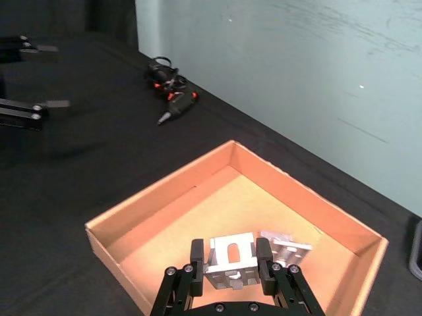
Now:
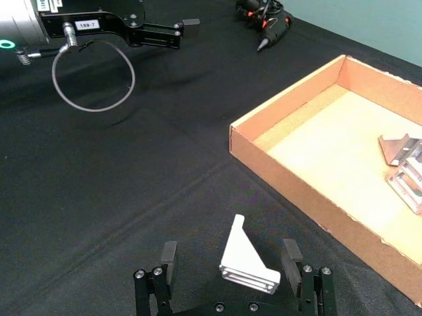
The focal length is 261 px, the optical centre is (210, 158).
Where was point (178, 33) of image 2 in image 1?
[37, 116]
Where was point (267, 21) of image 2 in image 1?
[173, 94]
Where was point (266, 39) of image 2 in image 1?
[168, 113]
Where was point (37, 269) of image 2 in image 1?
out of view
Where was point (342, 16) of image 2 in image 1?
[258, 88]
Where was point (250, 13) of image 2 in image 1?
[156, 85]
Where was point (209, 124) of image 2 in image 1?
[79, 211]
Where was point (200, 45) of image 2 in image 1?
[100, 112]
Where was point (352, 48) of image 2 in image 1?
[252, 127]
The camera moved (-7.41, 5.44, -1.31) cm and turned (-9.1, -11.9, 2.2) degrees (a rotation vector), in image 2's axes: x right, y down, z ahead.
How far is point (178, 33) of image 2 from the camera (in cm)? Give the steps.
Match in image 1: (37, 116)
Lens distortion: small
Corrected for the turn = (37, 116) rotated by (9.1, 11.9, -2.2) degrees = (100, 84)
Shift in x = 100 - 178 = -78 px
Pixels from centre = 100 - 210 = -110 px
Depth = (focal length * move right - pixels from centre * move ahead) / shift = (261 * (-7.41) - (-110) * (-1.31)) / (-78) = (-1934.01 - 144.1) / (-78) = -2078.11 / (-78) = 26.6 cm
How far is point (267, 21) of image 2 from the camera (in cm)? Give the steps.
Match in image 1: (173, 94)
Lens distortion: small
Corrected for the turn = (173, 94) rotated by (9.1, 11.9, -2.2) degrees = (224, 49)
Shift in x = 224 - 267 = -43 px
Pixels from centre = 224 - 210 = 14 px
Depth = (focal length * move right - pixels from centre * move ahead) / shift = (261 * (-7.41) - 14 * (-1.31)) / (-43) = (-1934.01 - (-18.34)) / (-43) = -1915.67 / (-43) = 44.6 cm
